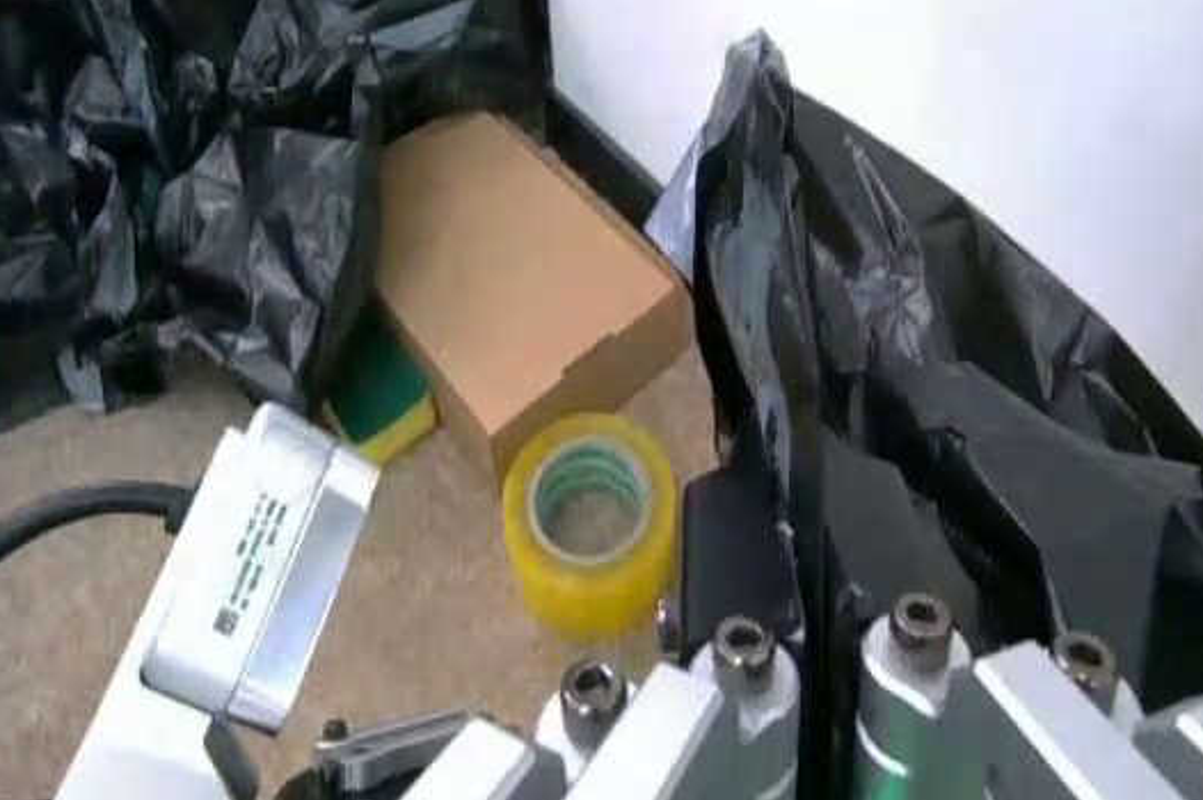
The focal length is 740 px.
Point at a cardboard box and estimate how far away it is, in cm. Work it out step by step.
Pixel: (536, 309)
Edge pixels: (406, 339), (608, 209)
Span in the image = √((608 − 406)² + (339 − 209)²) = 240 px
True span ≈ 19.2 cm
Depth = focal length × true span / span in the image = 740 × 19.2 / 240 = 59.2 cm
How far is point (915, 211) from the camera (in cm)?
16.7
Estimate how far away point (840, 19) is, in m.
0.48
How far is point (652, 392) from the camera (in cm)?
62.8
